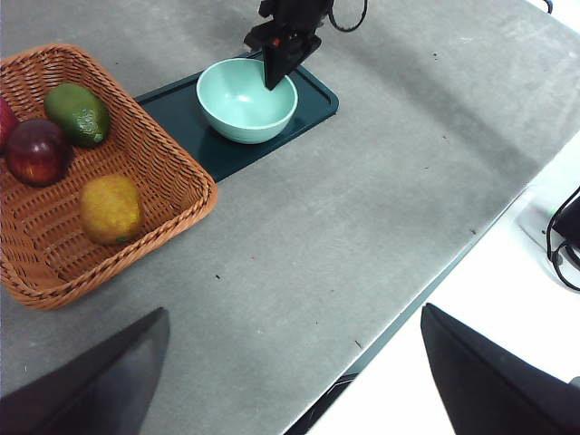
Lengthwise, the green fruit at (x=77, y=113) comes in at around 73 mm.
From the dark red-purple fruit at (x=37, y=151) to the round orange fruit at (x=110, y=208) it is 95 mm.
Of the matte dark grey counter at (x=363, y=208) and the dark red-purple fruit at (x=37, y=151), nearest the camera position is the dark red-purple fruit.
In reality, the green fruit at (x=77, y=113) is 50 mm wide.
